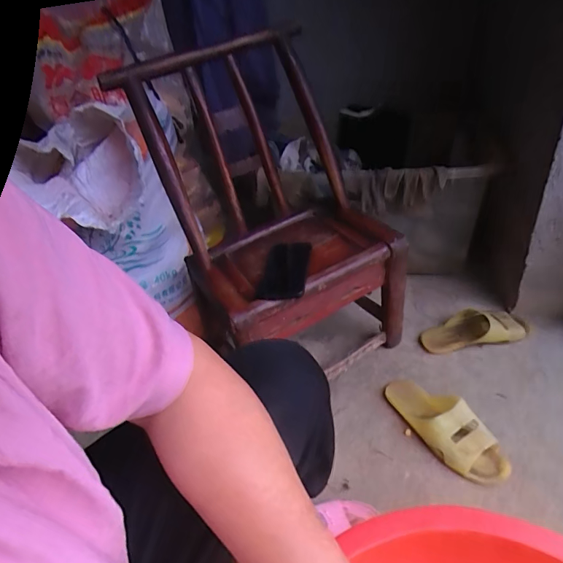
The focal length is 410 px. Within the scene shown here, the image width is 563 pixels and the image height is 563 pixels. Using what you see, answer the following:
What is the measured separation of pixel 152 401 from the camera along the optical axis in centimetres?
28.4

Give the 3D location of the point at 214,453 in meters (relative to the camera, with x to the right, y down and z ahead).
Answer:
(-0.048, 0.121, 0.289)

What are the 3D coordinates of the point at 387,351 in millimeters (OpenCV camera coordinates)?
(238, 158, 922)

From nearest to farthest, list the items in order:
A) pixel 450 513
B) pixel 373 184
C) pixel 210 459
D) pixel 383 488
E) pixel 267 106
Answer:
1. pixel 210 459
2. pixel 450 513
3. pixel 383 488
4. pixel 373 184
5. pixel 267 106

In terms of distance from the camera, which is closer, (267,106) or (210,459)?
(210,459)

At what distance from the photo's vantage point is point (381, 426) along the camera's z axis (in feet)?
2.607

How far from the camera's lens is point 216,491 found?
0.931ft

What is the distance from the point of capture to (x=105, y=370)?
0.826 feet

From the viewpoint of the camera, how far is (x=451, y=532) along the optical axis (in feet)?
1.682

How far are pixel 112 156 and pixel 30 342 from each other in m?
0.638

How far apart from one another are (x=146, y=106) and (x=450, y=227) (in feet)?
2.334

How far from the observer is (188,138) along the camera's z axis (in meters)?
1.161

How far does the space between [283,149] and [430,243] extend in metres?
0.457

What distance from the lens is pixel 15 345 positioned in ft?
0.649

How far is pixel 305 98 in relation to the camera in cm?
75.6

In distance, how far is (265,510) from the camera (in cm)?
27.2

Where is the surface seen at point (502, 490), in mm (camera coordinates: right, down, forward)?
(365, 344, 676)

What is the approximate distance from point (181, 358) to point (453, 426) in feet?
1.962

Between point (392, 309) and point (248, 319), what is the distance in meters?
0.337

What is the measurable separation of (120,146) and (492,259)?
0.844m

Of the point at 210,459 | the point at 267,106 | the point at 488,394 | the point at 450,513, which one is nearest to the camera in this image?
the point at 210,459

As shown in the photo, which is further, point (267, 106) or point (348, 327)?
point (267, 106)

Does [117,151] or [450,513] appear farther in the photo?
[117,151]
